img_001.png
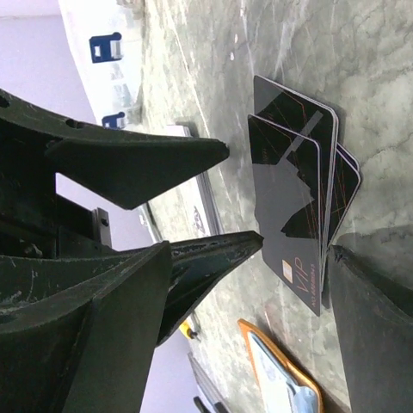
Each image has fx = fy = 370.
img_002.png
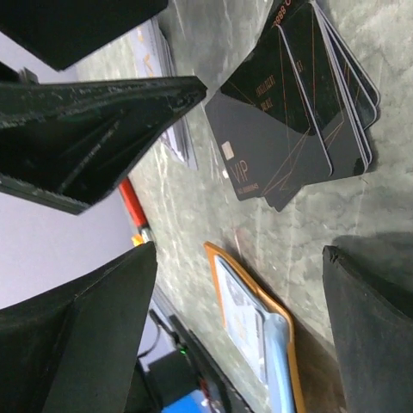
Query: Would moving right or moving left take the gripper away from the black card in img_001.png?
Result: left
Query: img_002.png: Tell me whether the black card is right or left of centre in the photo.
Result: right
